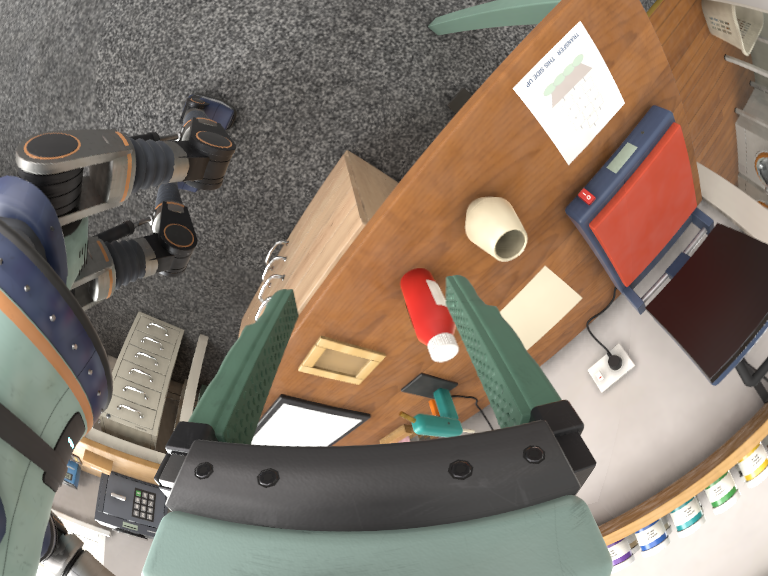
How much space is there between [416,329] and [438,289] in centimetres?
6.9

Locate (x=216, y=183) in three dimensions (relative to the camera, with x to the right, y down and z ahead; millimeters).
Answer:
(-375, -234, 613)

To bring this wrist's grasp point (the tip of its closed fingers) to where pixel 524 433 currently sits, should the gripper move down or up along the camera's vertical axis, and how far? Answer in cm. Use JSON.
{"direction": "down", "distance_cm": 2.6}

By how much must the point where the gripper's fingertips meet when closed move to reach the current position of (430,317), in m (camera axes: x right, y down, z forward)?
(0.064, 0.031, 0.211)

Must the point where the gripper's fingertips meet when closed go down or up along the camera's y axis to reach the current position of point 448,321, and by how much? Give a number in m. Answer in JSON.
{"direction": "down", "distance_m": 0.036}

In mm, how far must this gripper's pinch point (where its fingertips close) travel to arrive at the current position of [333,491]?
124

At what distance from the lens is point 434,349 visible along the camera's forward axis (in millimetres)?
360

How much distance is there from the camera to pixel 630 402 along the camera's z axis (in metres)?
0.525

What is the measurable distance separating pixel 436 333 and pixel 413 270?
0.373 feet

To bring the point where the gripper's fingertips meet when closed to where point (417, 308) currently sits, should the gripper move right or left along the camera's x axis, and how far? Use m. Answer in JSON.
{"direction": "right", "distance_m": 0.050}

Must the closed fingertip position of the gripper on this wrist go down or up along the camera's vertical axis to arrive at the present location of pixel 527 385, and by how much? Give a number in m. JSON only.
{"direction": "down", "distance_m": 0.024}

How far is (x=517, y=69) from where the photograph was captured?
11.25 inches

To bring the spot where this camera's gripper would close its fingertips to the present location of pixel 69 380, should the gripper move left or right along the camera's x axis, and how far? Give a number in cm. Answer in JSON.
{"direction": "left", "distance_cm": 32.3}

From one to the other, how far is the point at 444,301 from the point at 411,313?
4.6cm

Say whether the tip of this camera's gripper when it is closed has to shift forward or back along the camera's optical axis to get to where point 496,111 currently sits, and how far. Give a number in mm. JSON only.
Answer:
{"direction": "forward", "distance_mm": 151}

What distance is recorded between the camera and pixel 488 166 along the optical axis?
14.43 inches

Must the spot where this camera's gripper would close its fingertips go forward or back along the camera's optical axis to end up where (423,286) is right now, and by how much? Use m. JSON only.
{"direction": "forward", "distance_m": 0.254}

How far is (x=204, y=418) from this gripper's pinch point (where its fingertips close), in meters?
0.107

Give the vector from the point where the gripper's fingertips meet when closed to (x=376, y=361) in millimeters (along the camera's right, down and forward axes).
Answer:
(-6, 130, 399)

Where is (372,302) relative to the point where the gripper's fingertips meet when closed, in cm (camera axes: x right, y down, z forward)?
(-1.0, 1.7, 31.3)
